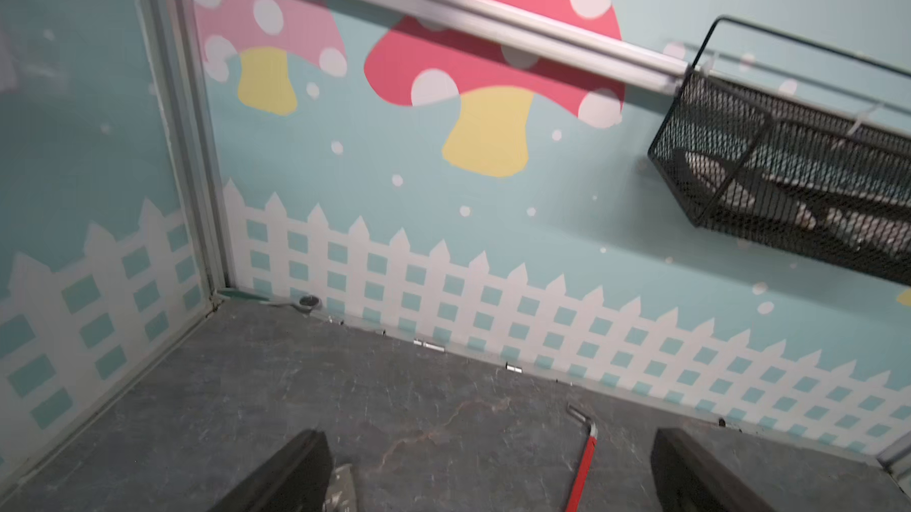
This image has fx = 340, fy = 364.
Distance from the fingertips to the red-handled wrench: 44 cm.
